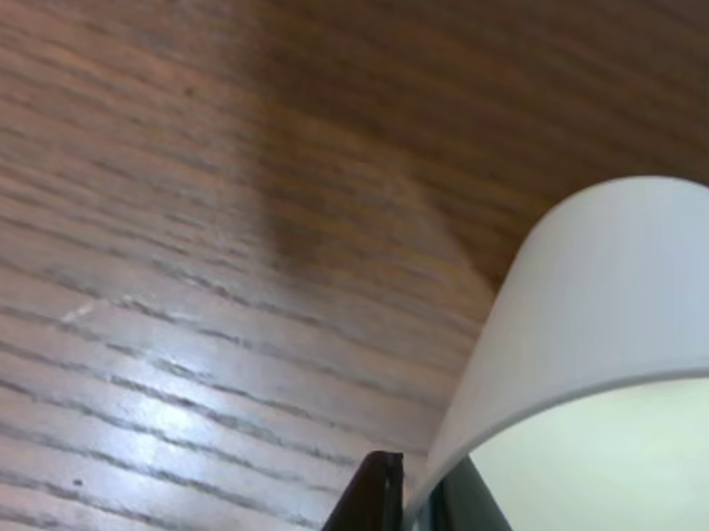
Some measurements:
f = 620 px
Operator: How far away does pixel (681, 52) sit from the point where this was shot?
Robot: About 139 millimetres
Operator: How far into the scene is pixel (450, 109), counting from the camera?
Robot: About 139 millimetres
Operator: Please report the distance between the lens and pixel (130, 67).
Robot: About 133 millimetres
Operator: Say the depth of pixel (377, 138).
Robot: About 140 millimetres
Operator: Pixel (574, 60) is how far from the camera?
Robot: About 138 millimetres
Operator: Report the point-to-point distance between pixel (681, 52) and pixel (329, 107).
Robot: About 83 millimetres
